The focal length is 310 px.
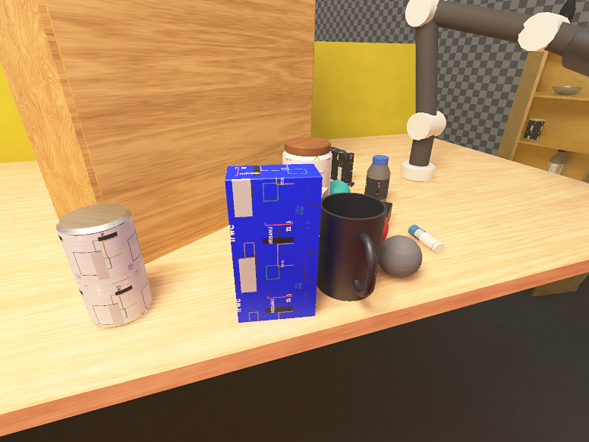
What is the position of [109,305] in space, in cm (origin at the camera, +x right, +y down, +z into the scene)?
(-19.1, 8.7, 32.2)

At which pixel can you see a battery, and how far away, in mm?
(426, 239), 488 mm

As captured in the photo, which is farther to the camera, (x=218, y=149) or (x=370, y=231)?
(x=218, y=149)

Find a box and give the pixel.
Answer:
(274, 239)

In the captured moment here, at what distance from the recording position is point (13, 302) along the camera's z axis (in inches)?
14.62

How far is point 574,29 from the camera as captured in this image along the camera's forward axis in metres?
0.532

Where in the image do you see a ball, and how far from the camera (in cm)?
(400, 257), 39.2 cm

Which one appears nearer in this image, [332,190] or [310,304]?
[310,304]

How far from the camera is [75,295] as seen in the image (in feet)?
1.263

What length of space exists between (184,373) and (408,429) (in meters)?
1.089

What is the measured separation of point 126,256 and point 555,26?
0.759 meters

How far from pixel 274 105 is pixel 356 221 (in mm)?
317

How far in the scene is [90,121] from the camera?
0.341 m

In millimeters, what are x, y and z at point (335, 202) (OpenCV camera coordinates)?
(53, -24, 399)

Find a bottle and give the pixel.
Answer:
(378, 178)

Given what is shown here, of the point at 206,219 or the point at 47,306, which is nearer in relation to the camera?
the point at 47,306

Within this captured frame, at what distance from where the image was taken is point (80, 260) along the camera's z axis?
29.5 centimetres

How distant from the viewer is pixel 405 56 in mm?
1135

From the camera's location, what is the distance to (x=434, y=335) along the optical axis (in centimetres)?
146.1

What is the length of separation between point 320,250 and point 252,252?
10.1 centimetres

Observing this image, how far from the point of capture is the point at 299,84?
587mm
